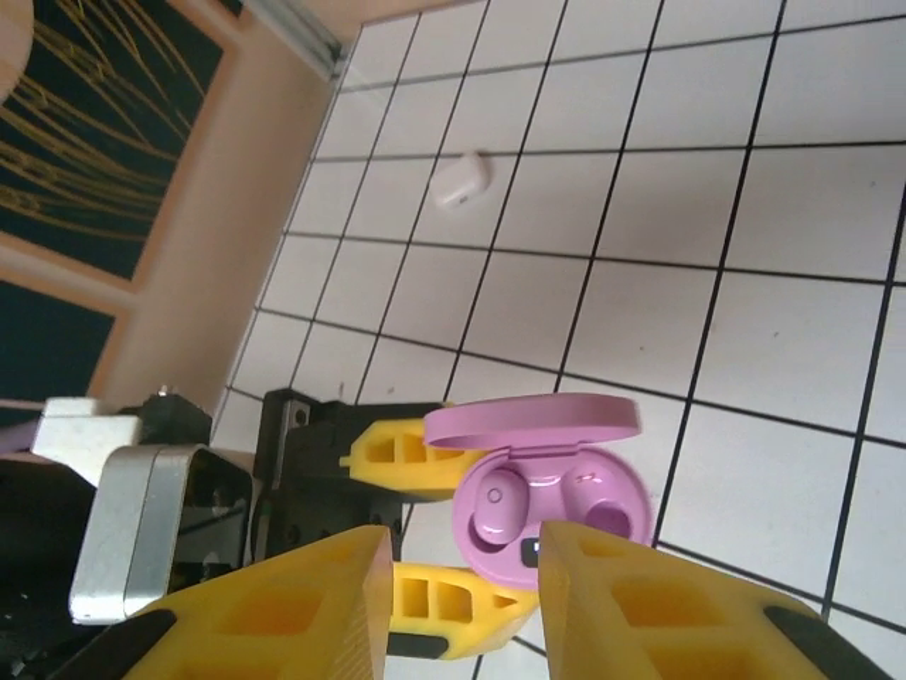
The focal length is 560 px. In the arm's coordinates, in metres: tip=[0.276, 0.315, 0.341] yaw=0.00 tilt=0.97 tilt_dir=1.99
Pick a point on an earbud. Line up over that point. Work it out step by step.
Earbud: pixel (501, 502)
Going straight down, the gripper lands at: (728, 565)
Offset right in the picture ≈ -0.024 m
Offset up in the picture ≈ 0.016 m
Picture right, in the arm's axes = (cos(yaw), sin(yaw)) = (cos(0.00), sin(0.00)) = (1.000, 0.000)
Picture up, in the arm's axes = (-sin(yaw), cos(yaw)) = (0.000, 1.000)
Move = offset right × picture right + offset up × picture up = -0.024 × (1.000, 0.000) + 0.016 × (0.000, 1.000) = (-0.024, 0.016) m
New position = tip + move = (0.276, 0.315) + (-0.024, 0.016) = (0.252, 0.331) m
Distance to move = √((-0.024)² + 0.016²) = 0.029 m
Lined up already (within 0.02 m)? 0.029 ≥ 0.02, so no
